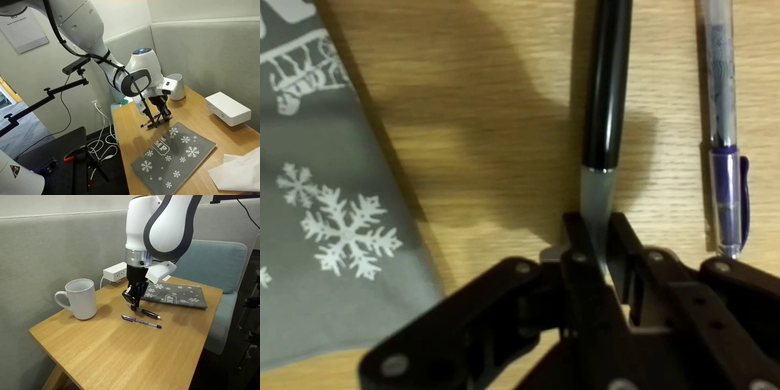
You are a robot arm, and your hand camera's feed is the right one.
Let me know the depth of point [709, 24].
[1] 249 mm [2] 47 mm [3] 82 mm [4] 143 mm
[4] 143 mm

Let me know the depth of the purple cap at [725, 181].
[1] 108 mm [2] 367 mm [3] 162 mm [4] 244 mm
[3] 162 mm

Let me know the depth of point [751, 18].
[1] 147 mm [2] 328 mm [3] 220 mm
[1] 147 mm

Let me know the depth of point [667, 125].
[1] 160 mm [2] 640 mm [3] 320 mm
[1] 160 mm

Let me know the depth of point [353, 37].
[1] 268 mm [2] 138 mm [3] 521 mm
[2] 138 mm

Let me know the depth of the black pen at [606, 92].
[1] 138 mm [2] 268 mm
[1] 138 mm

